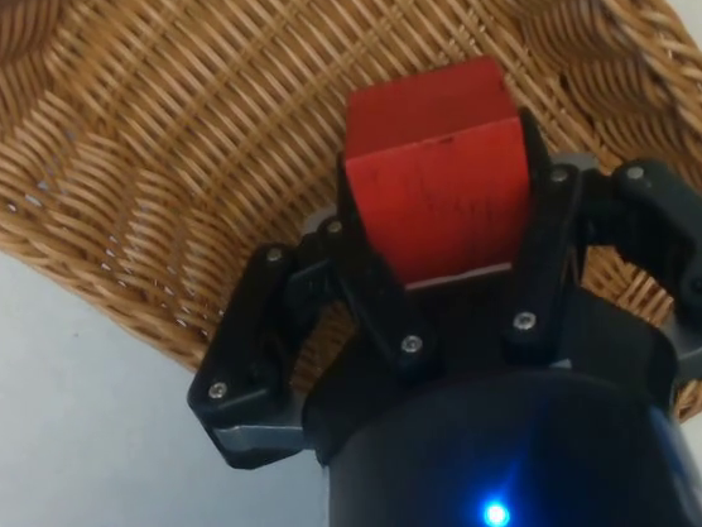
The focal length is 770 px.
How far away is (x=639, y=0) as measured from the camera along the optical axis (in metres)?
0.223

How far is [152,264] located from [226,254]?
0.035m

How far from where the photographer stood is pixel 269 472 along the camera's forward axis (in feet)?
1.290

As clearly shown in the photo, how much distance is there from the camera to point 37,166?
0.801 feet

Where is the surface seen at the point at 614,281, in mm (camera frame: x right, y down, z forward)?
(113, 8, 331)

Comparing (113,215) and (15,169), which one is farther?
(113,215)

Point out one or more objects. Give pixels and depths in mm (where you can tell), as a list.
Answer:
- cube [440,169]
- basket [168,130]: 272 mm

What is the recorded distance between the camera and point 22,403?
35.2 cm

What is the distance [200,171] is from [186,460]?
0.168 meters

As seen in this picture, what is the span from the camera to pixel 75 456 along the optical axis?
37.4 centimetres

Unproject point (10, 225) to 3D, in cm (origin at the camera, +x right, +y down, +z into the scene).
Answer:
(-10.1, -1.1, 22.9)

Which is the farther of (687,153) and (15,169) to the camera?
(687,153)

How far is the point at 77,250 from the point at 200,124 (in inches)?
2.49

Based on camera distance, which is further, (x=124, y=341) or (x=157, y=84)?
(x=124, y=341)

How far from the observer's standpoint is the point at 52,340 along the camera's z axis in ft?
1.097

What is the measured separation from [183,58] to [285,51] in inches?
1.35

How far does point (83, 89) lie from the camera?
0.261 metres

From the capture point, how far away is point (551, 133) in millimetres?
289
